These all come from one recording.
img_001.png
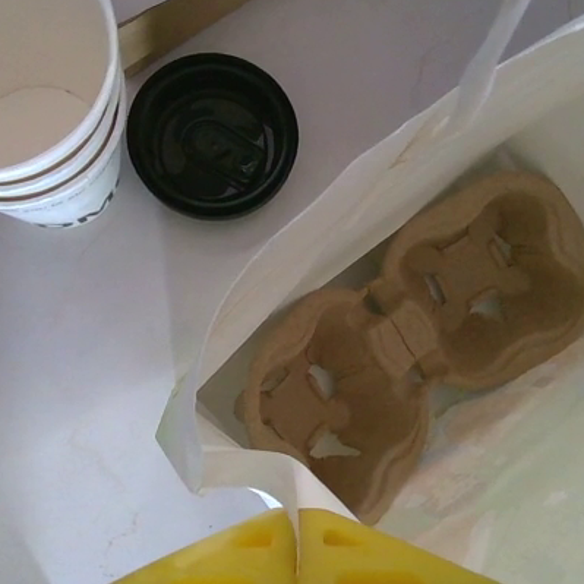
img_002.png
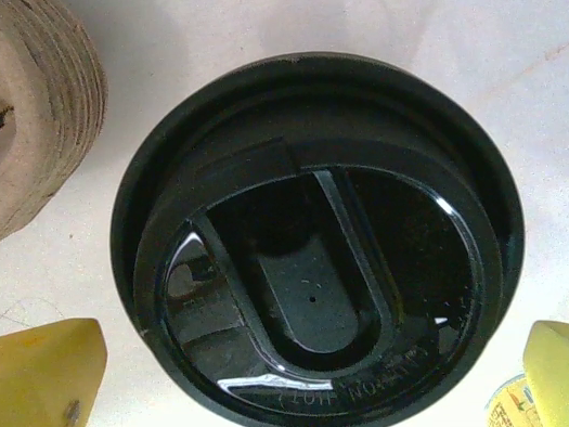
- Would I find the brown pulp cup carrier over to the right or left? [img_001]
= right
